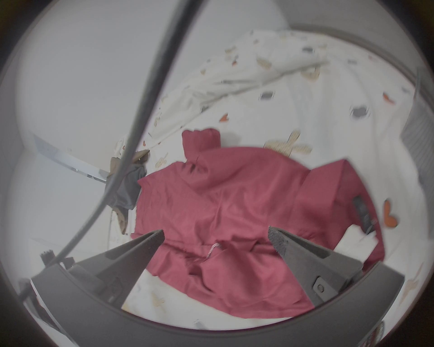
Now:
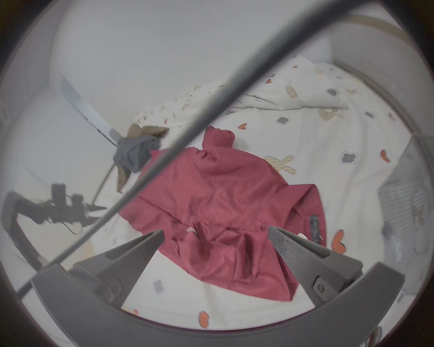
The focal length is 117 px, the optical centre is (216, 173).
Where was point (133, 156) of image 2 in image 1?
[122, 192]
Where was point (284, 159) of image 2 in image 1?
[290, 137]
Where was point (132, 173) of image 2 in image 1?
[129, 210]
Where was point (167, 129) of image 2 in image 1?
[147, 151]
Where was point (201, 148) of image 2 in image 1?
[185, 159]
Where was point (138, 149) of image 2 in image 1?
[124, 183]
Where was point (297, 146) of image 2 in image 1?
[297, 118]
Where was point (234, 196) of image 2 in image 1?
[247, 207]
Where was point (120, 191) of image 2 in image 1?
[125, 233]
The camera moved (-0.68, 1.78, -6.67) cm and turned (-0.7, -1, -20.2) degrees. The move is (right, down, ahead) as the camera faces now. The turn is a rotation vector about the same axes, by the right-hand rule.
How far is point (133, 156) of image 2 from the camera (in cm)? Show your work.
In image 1: (122, 192)
Lens distortion: too large to triangulate
Depth ≈ 53.6 cm
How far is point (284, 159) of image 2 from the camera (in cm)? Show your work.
In image 1: (290, 137)
Lens distortion: too large to triangulate
Depth ≈ 25.8 cm
